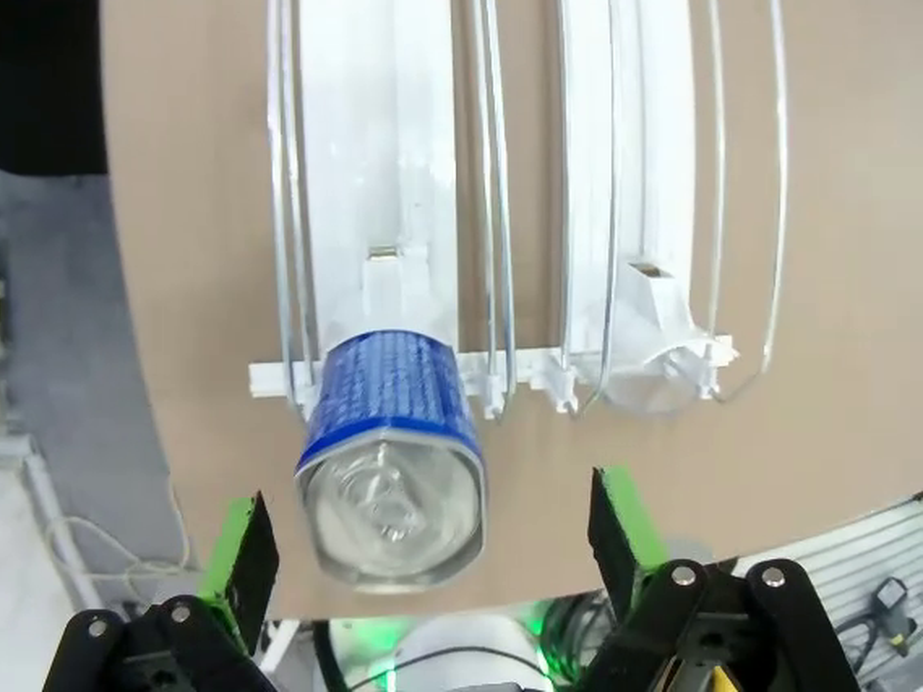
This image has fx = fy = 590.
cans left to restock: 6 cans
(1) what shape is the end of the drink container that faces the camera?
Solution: It's roughly round, with slightly faceted edges.
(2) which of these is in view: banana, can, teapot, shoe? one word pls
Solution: Can
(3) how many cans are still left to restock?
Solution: There are 6 cans left to restock.
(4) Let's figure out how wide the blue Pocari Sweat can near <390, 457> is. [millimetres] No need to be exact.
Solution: The true width of the blue Pocari Sweat can near <390, 457> is 46 mm.
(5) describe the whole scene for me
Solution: A blue and silver can sits at the end of one of two white racks with metal wire rails, on a tan tabletop. The rack next to it has no can at its end. Two black gripper fingers with green pads reach in from the bottom, and there's a grey floor and some cables around the table.
